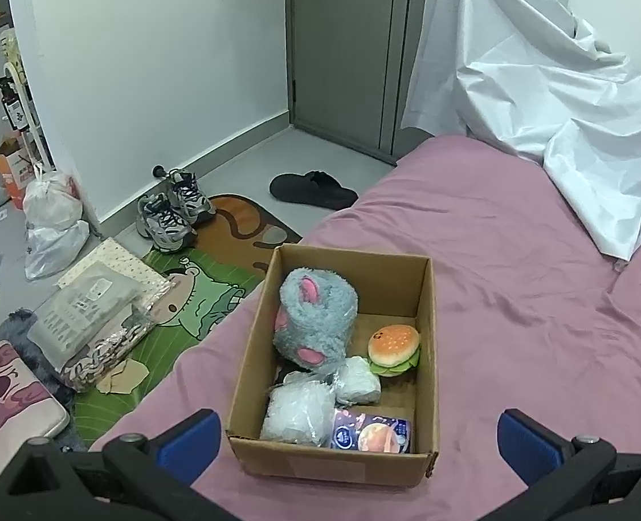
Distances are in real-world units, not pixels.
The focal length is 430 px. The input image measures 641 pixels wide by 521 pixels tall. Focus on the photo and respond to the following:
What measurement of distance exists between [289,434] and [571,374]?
0.305 meters

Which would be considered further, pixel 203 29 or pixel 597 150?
pixel 203 29

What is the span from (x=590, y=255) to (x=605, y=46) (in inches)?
24.00

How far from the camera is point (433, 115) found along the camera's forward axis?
88.6cm

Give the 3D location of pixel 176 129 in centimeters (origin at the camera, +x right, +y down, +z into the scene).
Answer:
(-48.8, -45.1, 133.7)

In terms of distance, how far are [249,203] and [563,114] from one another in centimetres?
96.2

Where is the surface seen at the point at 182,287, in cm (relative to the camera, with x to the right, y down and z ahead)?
(-37.2, 6.4, 110.2)

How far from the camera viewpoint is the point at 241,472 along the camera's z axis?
0.342 m

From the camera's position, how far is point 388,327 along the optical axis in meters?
0.407

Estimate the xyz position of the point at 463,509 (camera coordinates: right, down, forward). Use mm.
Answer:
(121, 212, 305)

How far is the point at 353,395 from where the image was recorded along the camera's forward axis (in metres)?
0.369

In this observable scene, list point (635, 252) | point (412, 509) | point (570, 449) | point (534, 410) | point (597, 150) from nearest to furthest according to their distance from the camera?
point (570, 449) < point (412, 509) < point (534, 410) < point (635, 252) < point (597, 150)

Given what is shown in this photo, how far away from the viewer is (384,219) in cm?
57.2

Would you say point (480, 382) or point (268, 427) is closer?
point (268, 427)

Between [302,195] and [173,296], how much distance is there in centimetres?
51.2

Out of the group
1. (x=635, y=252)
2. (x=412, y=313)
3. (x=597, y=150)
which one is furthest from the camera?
(x=597, y=150)

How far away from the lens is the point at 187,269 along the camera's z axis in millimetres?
1148

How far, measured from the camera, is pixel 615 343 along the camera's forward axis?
408 millimetres

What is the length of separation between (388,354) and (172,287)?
86.2 centimetres

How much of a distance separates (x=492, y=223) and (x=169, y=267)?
89.7 cm

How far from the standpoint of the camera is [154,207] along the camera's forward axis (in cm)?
118.8

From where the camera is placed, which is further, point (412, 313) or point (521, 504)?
point (412, 313)

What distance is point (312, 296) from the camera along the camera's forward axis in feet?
1.285
